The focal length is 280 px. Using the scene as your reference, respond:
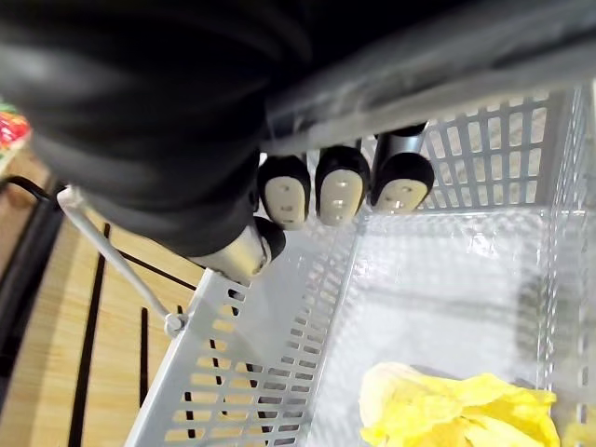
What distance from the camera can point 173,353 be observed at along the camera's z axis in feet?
0.546

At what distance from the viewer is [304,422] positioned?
277mm

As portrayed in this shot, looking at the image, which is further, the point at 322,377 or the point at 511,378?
the point at 322,377

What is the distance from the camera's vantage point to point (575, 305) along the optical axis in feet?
0.654

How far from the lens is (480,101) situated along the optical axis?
1.95 inches

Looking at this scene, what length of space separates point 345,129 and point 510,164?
247 mm

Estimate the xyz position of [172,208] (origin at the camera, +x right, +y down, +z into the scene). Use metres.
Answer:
(-0.027, -0.006, 0.066)

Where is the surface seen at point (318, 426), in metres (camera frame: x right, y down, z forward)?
(0.027, 0.189, 0.277)

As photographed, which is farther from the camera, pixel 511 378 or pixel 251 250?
pixel 511 378

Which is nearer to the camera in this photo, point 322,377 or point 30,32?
point 30,32

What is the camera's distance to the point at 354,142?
89 millimetres

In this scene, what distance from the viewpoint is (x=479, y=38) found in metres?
0.044

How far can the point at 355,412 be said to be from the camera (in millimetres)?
263

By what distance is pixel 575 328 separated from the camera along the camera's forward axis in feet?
0.632

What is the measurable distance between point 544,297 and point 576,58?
265 millimetres

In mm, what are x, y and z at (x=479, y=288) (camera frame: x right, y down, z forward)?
(179, 51, 267)

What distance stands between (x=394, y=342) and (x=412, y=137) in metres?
0.242

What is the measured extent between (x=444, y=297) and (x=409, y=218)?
0.100 m

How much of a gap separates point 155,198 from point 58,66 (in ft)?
0.089

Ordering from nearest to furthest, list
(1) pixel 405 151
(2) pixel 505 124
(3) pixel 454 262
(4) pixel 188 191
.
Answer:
(4) pixel 188 191
(1) pixel 405 151
(2) pixel 505 124
(3) pixel 454 262

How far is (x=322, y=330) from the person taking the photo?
1.017ft

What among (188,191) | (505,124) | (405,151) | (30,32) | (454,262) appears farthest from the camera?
(454,262)

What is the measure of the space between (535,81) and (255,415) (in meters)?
0.260
